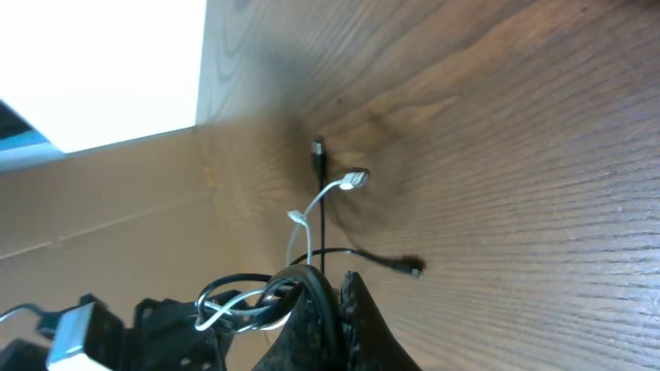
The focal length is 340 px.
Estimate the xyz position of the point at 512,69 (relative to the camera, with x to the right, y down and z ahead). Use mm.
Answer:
(83, -52, 150)

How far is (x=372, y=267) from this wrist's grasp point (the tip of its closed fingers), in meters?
0.228

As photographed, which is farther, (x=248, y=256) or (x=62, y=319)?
(x=248, y=256)

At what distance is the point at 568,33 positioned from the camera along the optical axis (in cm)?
12.7

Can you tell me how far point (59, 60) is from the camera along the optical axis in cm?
62.1

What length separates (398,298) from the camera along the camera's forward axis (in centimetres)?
29.2

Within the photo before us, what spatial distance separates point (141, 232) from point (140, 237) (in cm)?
1.5

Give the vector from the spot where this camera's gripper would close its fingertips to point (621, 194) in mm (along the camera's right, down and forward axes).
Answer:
(114, -31, 33)

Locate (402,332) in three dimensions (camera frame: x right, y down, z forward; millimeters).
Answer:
(69, 135, 303)

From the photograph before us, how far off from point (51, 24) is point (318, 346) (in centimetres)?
72.3

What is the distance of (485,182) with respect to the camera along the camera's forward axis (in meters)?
0.180

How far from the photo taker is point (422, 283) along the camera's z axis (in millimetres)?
256

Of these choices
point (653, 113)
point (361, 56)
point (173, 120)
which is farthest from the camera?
point (173, 120)

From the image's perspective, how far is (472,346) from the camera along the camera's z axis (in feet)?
0.745

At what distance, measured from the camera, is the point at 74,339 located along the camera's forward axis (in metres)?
0.224

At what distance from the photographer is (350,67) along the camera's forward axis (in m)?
0.254

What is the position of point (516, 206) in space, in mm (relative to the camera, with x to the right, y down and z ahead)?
(96, 11, 168)

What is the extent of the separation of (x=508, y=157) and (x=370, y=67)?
0.374 feet

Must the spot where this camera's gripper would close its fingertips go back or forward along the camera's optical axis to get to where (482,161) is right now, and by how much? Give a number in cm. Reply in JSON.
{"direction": "forward", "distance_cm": 8.2}

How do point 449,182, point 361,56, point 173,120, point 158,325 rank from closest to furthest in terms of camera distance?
point 449,182 < point 361,56 < point 158,325 < point 173,120

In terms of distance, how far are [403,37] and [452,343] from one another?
0.707 ft

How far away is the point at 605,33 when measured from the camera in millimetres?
117

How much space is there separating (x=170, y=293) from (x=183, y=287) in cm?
3.5

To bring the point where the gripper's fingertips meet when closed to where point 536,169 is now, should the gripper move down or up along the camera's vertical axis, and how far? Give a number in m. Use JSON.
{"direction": "up", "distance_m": 0.042}

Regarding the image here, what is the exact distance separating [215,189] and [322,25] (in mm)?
847

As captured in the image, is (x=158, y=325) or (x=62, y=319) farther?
(x=158, y=325)

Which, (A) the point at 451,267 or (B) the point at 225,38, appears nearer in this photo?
(A) the point at 451,267
